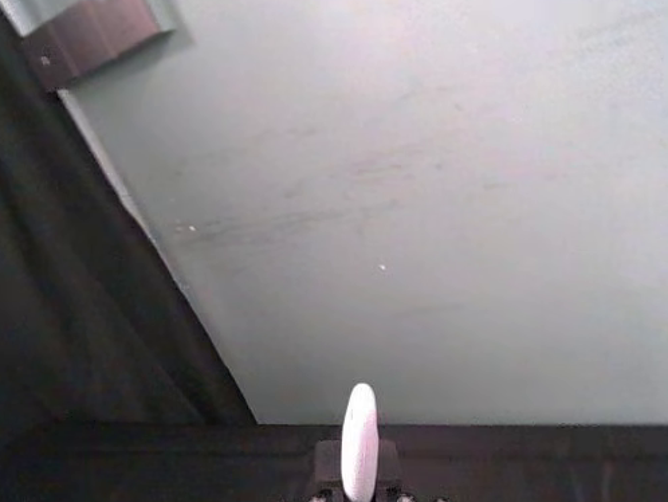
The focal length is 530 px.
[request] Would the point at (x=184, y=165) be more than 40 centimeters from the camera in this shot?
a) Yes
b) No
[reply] a
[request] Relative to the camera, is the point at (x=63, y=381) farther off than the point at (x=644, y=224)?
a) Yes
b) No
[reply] a
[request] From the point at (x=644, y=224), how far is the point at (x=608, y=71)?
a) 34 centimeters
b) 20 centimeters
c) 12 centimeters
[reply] b
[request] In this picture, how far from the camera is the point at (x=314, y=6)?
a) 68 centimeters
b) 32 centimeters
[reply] a
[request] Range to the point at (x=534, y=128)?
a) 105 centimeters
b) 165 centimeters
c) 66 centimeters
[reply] c
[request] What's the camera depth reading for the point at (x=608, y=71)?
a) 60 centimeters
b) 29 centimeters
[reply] a
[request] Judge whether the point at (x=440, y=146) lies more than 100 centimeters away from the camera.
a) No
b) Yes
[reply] a
